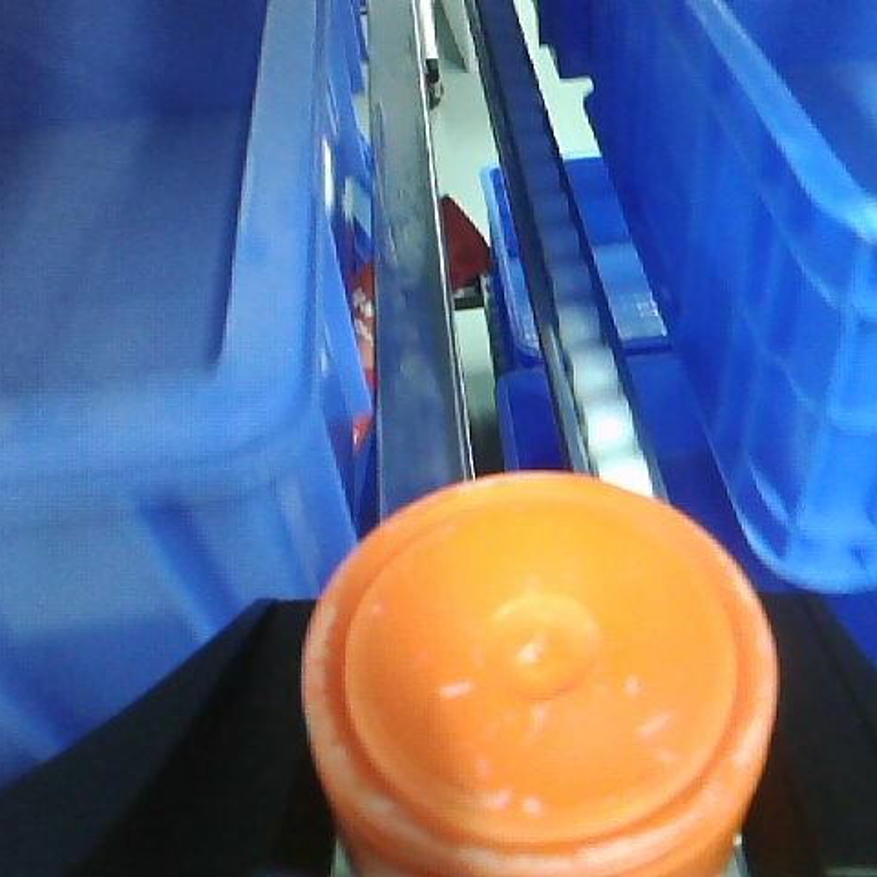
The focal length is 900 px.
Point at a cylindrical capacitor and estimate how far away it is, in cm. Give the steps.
Position in the image: (541, 675)
Edges: (302, 674), (779, 674)
Apparent size = 779 - 302 = 477 px
Physical size: about 4.4 cm
Depth = focal length * physical size / apparent size = 900 * 4.4 / 477 = 8.3 cm
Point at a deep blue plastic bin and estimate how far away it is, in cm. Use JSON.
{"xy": [839, 313], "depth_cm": 27.1}
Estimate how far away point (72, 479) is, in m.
0.18
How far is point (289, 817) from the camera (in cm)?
7.7
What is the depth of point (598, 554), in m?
0.09
